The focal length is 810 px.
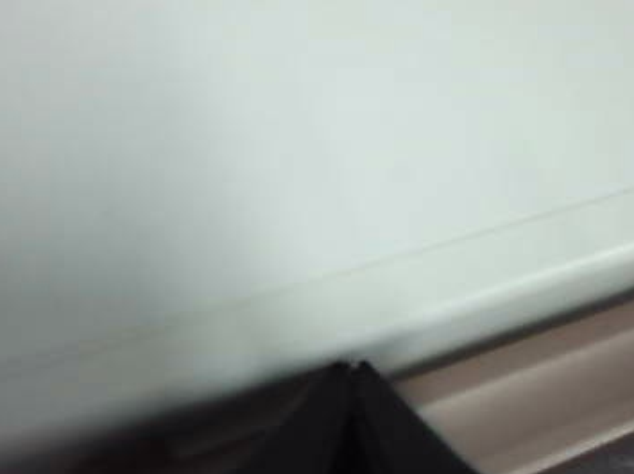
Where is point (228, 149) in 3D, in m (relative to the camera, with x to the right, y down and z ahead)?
(-0.016, -0.016, 0.150)

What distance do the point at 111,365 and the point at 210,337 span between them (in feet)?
0.05

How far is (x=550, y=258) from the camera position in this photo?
0.476 feet

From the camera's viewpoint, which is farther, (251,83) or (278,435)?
(251,83)

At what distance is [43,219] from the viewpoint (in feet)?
0.45

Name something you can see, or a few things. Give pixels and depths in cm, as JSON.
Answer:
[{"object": "handle", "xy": [606, 389], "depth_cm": 14.7}]

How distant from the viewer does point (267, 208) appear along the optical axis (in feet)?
0.47

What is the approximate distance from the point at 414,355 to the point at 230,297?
3.5cm

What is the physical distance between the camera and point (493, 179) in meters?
0.15

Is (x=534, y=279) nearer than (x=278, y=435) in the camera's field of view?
No

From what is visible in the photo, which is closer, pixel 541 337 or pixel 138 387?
pixel 138 387

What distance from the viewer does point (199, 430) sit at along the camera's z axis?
0.13 meters

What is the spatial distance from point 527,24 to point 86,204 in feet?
0.35

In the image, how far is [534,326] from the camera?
0.15 metres

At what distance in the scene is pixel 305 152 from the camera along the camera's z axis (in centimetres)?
15.1

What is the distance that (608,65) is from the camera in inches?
7.00

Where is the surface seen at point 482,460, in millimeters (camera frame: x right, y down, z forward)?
(28, 37, 135)

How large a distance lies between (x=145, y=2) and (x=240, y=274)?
2.71 inches
